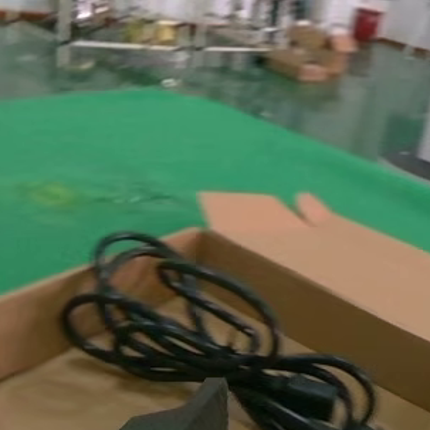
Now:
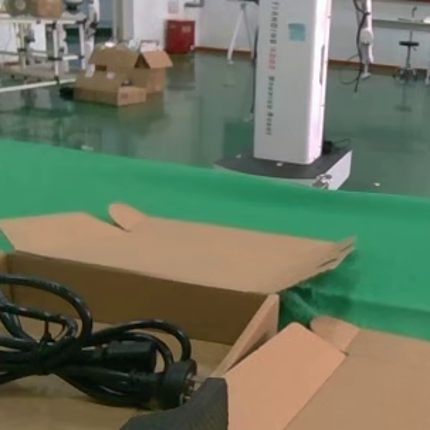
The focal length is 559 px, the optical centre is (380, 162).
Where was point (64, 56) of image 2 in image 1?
[264, 27]
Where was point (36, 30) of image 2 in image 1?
[245, 0]
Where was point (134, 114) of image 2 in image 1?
[311, 90]
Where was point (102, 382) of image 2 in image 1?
[276, 416]
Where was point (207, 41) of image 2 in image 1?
[391, 34]
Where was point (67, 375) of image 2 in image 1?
[241, 397]
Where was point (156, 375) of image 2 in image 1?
out of view
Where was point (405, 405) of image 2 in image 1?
out of view
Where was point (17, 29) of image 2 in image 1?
out of view
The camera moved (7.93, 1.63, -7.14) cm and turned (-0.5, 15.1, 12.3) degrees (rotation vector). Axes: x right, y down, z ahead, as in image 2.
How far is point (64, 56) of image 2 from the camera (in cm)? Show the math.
In image 1: (264, 27)
Lens distortion: small
Corrected for the turn = (264, 27) rotated by (0.5, -15.1, -12.3) degrees = (67, 55)
Disparity in x = 67 - 64 = 3 px, too small to triangulate
Depth by eye ≈ 500.7 cm
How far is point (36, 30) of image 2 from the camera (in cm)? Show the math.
In image 1: (245, 0)
Lens distortion: too large to triangulate
Depth by eye ≈ 490.6 cm
